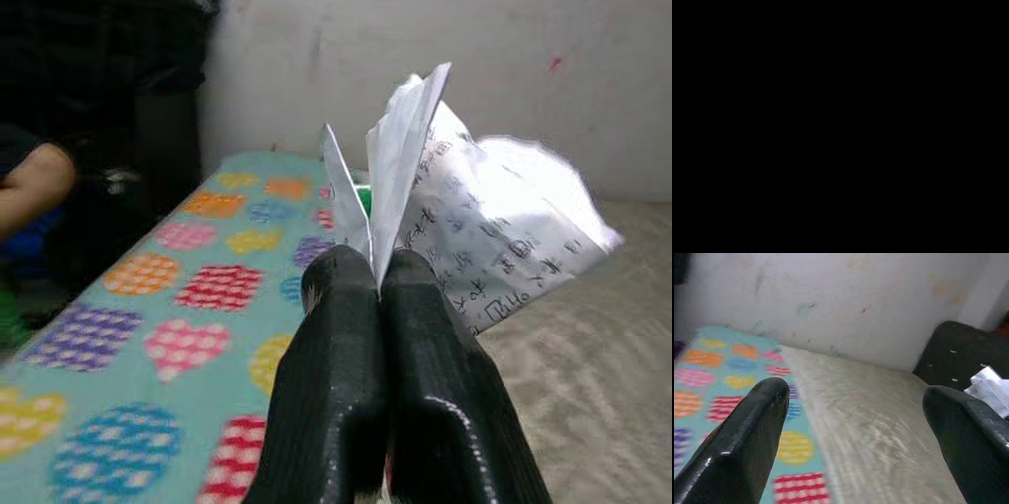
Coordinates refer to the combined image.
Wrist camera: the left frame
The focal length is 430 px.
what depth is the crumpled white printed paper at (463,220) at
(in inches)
Roughly 4.3 inches.
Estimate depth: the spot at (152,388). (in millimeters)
Roughly 565 millimeters.
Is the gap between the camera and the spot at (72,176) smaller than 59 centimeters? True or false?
False.
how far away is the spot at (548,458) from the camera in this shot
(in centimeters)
Roughly 52.2 centimeters.
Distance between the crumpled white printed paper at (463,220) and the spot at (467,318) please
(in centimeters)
Roughly 2.6 centimeters.
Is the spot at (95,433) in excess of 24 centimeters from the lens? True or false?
True.
